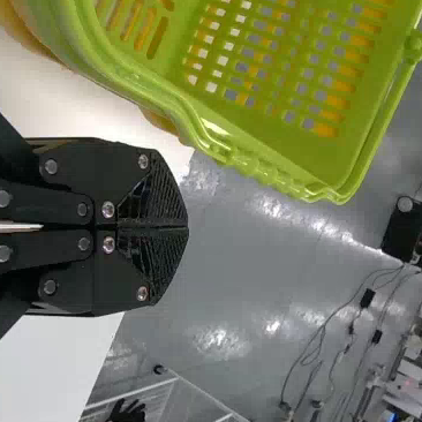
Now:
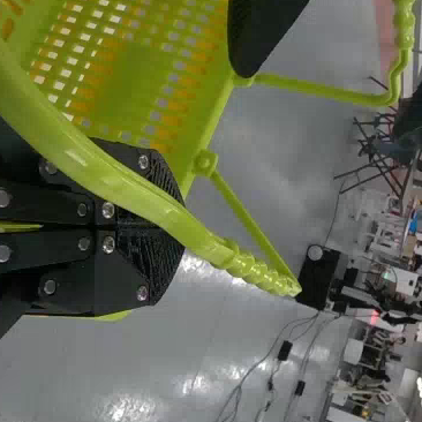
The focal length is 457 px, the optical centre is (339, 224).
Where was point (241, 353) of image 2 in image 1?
[327, 295]
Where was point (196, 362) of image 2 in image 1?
[287, 298]
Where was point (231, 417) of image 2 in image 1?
[314, 354]
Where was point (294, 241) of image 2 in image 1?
[386, 190]
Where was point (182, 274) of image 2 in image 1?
[284, 211]
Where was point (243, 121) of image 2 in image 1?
hidden
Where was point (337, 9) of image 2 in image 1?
out of view
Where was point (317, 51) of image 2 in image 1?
out of view
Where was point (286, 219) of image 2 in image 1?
[380, 167]
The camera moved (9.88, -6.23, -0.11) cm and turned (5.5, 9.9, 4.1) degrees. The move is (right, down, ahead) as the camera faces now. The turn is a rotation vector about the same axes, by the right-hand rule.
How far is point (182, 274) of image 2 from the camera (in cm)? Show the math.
Same point in image 1: (284, 211)
Lens distortion: small
Corrected for the turn = (284, 211) rotated by (-5.5, -9.9, -4.1) degrees = (202, 262)
Shift in x = 202 − 182 = 20 px
Pixels from centre = 202 − 339 = -137 px
Depth = (focal length × move right − pixels from centre × move ahead) ÷ shift = (457 × 9.88 − (-137) × (-0.11)) ÷ 20 = (4515.16 − 15.07) ÷ 20 = 4500.09 ÷ 20 = 225.0 cm
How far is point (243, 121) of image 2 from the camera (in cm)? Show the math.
Same point in image 1: hidden, so can't triangulate
Depth by eye ≈ 244.9 cm
